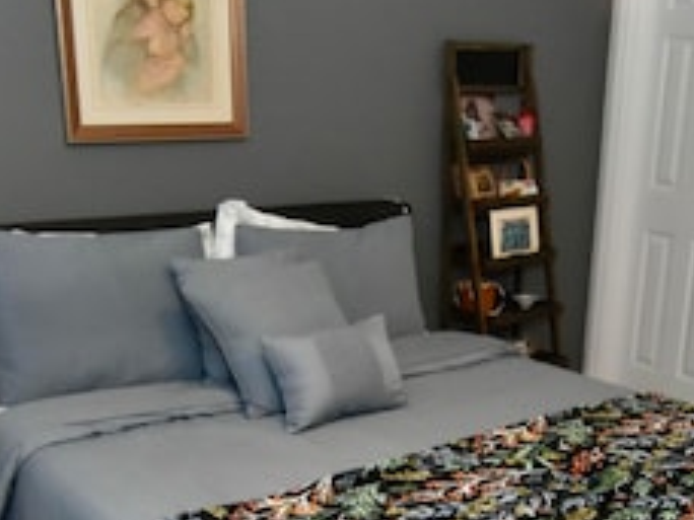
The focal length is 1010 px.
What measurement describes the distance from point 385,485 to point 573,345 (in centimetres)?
255

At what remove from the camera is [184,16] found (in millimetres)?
3210

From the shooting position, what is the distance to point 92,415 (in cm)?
243

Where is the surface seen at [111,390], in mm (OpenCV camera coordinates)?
(-607, 347, 2632)

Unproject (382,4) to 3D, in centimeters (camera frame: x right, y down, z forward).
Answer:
(13, -86, 364)

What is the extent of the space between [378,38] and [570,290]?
56.6 inches

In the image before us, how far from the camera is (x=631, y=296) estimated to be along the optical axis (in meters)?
4.37

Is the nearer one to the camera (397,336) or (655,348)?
(397,336)

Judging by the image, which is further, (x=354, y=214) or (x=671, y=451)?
(x=354, y=214)

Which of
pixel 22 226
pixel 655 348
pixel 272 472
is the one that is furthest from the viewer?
pixel 655 348

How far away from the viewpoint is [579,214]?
14.3 ft

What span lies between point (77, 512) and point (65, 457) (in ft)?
0.75

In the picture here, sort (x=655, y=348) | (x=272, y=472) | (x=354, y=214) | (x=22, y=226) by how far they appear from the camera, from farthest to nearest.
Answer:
(x=655, y=348) > (x=354, y=214) > (x=22, y=226) > (x=272, y=472)

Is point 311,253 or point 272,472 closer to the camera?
point 272,472

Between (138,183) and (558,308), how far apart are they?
1.81 meters

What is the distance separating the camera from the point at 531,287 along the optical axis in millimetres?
4238

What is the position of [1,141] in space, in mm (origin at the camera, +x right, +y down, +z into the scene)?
(-957, -314, 2963)

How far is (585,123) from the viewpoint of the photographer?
4296 millimetres

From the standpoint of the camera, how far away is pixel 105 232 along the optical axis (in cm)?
299

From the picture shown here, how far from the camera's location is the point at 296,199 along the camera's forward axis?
11.7ft

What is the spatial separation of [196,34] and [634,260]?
2139 millimetres

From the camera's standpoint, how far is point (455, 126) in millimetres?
3791

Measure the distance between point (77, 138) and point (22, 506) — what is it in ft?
3.94
